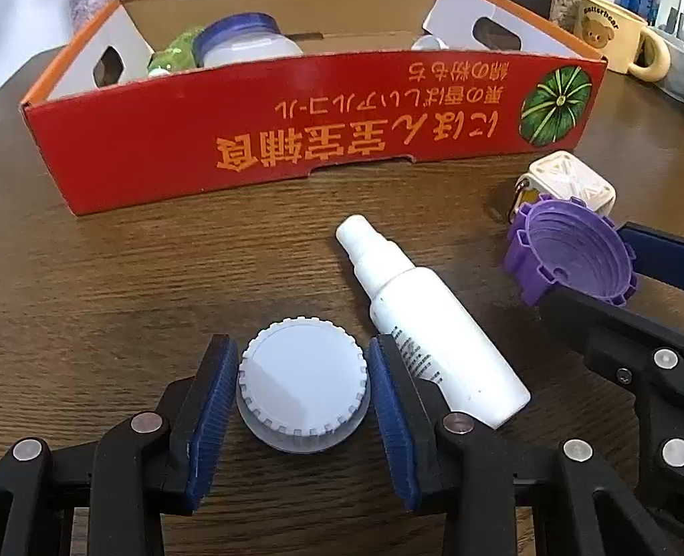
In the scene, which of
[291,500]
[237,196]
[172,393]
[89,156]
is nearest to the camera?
[172,393]

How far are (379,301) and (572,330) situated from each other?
2.54 inches

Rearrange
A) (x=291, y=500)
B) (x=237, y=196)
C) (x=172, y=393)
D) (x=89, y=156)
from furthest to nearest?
1. (x=237, y=196)
2. (x=89, y=156)
3. (x=291, y=500)
4. (x=172, y=393)

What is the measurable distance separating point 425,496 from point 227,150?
165mm

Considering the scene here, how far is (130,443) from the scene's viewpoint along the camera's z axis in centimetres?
6.8

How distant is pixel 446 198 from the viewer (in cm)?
20.4

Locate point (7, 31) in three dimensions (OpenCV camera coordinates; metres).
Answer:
(-0.465, -0.338, 0.353)

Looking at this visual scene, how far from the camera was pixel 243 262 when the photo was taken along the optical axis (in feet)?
0.565

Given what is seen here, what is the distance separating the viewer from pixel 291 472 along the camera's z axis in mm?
120

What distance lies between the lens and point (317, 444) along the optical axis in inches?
4.23

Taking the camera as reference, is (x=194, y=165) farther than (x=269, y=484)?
Yes

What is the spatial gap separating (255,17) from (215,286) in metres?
0.184

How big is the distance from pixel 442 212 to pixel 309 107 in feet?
0.266

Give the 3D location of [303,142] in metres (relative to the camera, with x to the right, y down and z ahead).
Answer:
(-0.018, -0.064, 0.188)

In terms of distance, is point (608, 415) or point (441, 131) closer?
point (608, 415)

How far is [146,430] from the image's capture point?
73 mm

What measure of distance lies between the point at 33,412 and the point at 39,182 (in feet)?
0.525

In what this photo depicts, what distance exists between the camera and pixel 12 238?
17.4 cm

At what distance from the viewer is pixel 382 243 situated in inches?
6.00

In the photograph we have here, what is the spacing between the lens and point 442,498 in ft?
0.228

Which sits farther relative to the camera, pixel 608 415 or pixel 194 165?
pixel 194 165

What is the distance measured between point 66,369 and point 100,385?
0.018 meters

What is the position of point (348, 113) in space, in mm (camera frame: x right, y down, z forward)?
(4, -76, 180)
